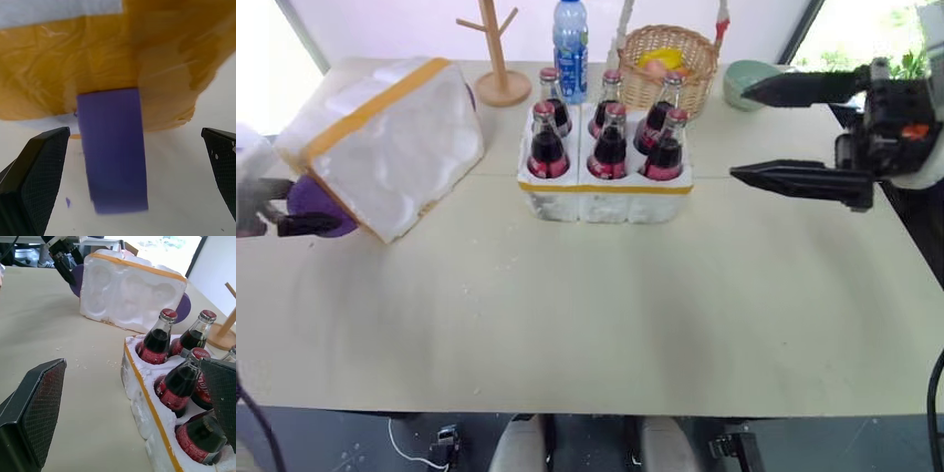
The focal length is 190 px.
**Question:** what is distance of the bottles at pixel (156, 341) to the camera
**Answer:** 34 cm

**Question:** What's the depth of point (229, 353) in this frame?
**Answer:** 28 cm

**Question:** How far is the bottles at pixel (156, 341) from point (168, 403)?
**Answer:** 10 cm

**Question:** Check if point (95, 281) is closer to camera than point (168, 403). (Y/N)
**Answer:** N

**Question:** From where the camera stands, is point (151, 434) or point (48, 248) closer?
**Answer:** Point (151, 434)

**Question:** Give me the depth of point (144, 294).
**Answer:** 49 cm

